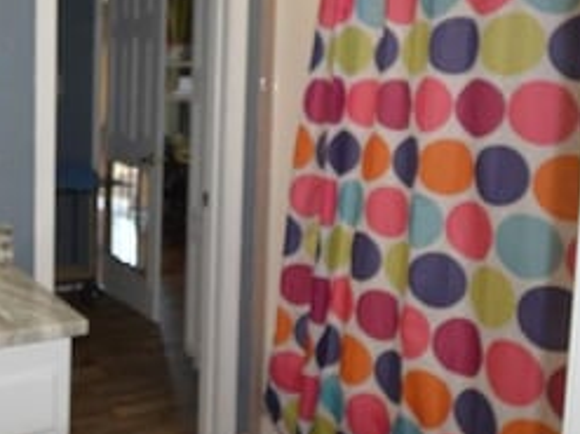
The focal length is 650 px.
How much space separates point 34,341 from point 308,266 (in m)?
1.13

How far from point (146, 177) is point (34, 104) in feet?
6.34

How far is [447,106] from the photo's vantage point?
1.86 meters

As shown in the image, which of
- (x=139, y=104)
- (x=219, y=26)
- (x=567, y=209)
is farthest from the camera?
(x=139, y=104)

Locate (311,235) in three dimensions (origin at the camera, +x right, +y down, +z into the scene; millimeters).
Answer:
(49, 54, 2249)

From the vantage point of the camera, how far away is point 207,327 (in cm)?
238

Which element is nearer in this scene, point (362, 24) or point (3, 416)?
point (3, 416)

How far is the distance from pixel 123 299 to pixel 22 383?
267 centimetres

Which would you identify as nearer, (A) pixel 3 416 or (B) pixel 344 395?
(A) pixel 3 416

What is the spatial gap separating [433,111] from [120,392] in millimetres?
1810

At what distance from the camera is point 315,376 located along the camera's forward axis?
7.33 feet

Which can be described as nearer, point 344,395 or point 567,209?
point 567,209

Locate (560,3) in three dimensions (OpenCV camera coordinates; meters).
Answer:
(0.61, -0.51, 1.68)

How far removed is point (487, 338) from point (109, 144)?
278 centimetres

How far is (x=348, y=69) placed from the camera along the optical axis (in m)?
2.07

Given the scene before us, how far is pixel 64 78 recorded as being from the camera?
397 cm

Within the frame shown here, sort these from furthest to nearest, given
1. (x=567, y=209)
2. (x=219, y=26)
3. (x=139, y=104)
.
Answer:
(x=139, y=104)
(x=219, y=26)
(x=567, y=209)

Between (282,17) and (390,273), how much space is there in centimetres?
93

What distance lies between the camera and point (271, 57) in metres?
2.26

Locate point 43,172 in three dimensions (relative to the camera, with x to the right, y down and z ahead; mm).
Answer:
(-725, -127, 1797)

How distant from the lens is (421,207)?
6.35 ft

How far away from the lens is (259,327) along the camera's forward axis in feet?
7.99

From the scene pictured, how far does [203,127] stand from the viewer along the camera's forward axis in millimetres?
2505
